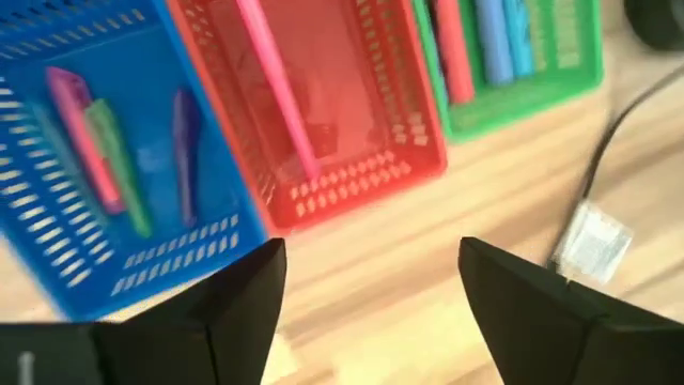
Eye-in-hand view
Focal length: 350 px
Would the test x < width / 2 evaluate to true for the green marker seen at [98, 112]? yes
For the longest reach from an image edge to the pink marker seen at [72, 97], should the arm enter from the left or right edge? right
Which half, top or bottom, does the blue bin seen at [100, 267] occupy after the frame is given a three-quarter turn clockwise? bottom
